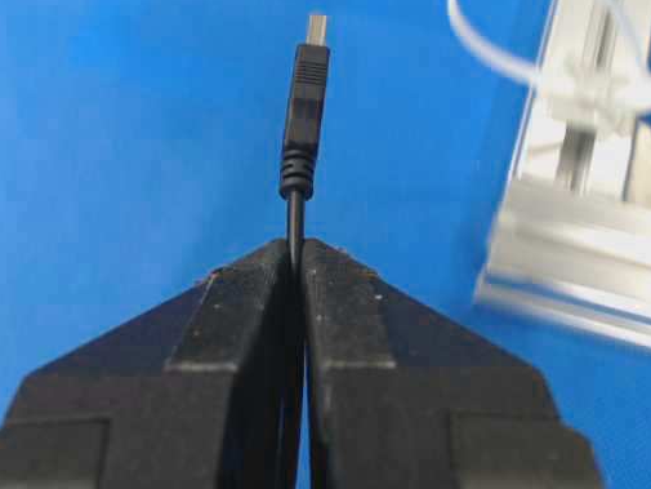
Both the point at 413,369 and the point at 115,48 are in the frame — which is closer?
the point at 413,369

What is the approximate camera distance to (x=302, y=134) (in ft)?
0.54

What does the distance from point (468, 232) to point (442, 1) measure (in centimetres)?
8.9

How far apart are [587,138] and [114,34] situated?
162 mm

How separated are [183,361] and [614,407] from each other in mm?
176

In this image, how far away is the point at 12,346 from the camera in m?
0.24

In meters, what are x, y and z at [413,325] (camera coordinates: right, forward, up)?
(0.010, 0.098, -0.009)

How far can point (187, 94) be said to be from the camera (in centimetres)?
27.7

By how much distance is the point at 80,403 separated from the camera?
0.07 meters

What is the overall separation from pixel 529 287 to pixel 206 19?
147 mm

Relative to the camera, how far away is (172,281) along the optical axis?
9.76 inches

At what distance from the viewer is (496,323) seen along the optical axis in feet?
0.79

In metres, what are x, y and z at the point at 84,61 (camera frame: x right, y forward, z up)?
(-0.082, 0.283, 0.063)

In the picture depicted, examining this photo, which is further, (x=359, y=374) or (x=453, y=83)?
(x=453, y=83)

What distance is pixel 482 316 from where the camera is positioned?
0.24 meters

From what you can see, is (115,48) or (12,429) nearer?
(12,429)

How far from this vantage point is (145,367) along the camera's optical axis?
8.1 cm
